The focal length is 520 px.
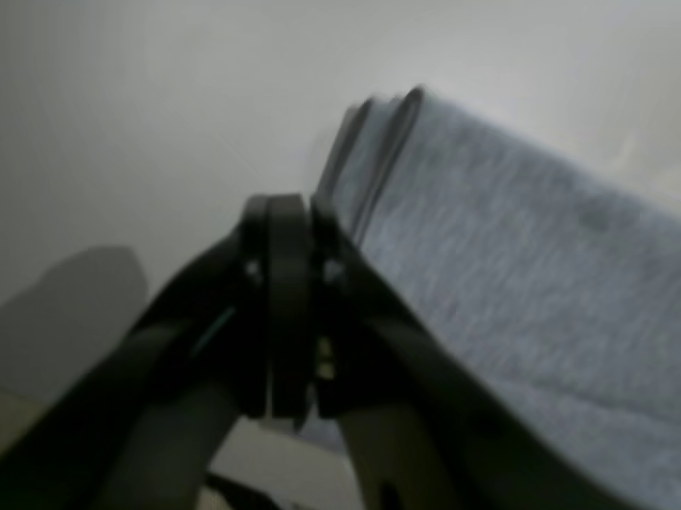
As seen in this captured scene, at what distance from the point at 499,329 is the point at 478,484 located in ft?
0.59

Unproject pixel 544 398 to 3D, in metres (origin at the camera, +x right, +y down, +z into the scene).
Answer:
(0.084, 0.060, 0.231)

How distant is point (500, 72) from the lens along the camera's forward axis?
23.4 cm

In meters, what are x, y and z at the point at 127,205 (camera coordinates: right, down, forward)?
(-0.087, -0.020, 0.204)

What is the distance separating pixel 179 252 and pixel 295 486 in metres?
0.11

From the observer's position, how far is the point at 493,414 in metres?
0.07

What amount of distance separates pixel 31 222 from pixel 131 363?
16.4cm

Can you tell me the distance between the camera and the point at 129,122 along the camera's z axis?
8.04 inches

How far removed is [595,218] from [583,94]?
56mm

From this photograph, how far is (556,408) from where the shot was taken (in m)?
0.23

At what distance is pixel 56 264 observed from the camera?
0.20m

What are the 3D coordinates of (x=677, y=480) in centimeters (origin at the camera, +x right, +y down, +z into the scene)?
(14.3, 9.7, 24.3)

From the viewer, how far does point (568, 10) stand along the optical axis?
241 mm

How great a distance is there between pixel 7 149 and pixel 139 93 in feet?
0.19

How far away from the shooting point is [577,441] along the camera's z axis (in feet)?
0.76

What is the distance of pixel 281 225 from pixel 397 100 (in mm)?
137

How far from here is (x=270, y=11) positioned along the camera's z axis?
21.5 centimetres

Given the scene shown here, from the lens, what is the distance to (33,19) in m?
0.20
